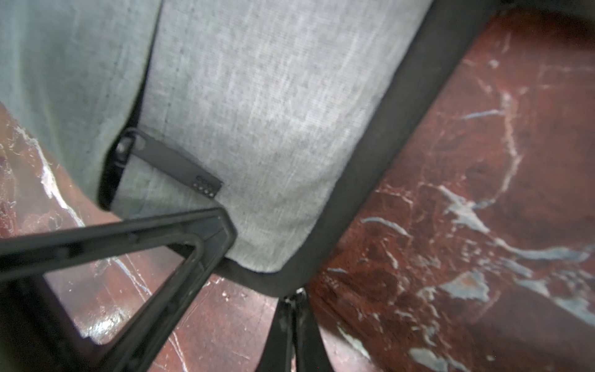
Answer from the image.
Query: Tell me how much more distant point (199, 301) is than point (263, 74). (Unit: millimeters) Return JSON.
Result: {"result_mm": 51}
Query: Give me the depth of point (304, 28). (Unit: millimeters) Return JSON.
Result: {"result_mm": 67}
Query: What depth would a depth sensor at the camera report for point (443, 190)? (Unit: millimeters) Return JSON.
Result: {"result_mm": 73}
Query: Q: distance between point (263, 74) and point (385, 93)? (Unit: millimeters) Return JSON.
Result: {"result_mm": 42}
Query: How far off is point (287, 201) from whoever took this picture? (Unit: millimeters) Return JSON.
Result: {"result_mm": 85}
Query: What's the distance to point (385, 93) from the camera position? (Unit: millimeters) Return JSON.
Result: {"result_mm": 71}
